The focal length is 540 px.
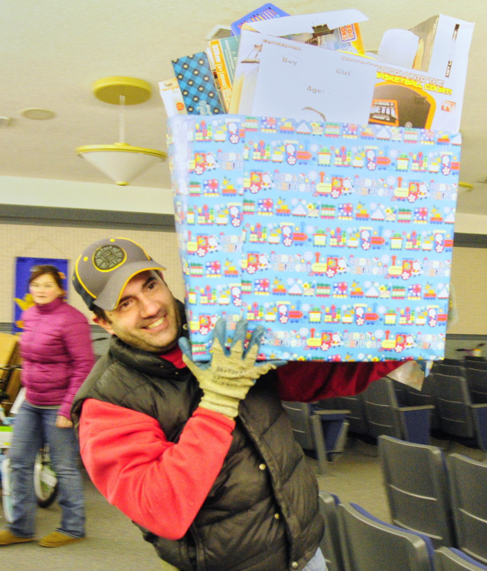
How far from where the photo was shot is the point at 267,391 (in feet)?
4.25

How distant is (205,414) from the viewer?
3.56 feet

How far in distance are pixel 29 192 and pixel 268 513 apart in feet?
23.3

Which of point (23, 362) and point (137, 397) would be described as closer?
point (137, 397)

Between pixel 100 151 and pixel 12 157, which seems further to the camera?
pixel 12 157

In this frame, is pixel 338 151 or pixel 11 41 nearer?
pixel 338 151

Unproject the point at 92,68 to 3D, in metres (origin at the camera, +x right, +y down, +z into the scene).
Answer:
(-1.04, -1.49, 3.69)

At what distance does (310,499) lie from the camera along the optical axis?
1254 millimetres

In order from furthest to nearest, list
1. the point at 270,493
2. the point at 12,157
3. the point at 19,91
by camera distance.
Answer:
the point at 12,157 → the point at 19,91 → the point at 270,493

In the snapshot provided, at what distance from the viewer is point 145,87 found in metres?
3.98

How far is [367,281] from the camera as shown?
1049 millimetres

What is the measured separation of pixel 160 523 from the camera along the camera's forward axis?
105cm

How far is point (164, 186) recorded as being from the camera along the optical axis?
7836mm

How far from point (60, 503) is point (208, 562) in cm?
268

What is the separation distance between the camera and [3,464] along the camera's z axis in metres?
3.56

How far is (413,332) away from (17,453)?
301 centimetres

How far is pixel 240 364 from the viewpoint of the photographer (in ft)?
3.34

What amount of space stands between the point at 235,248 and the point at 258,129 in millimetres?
223

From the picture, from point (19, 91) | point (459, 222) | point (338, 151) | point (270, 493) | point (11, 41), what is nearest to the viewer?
point (338, 151)

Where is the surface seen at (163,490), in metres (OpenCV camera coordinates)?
(-0.16, 0.40, 1.04)

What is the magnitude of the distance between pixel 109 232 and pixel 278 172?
7101 mm

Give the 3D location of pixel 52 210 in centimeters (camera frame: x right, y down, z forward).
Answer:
(-264, -103, 740)

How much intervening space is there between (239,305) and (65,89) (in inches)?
146
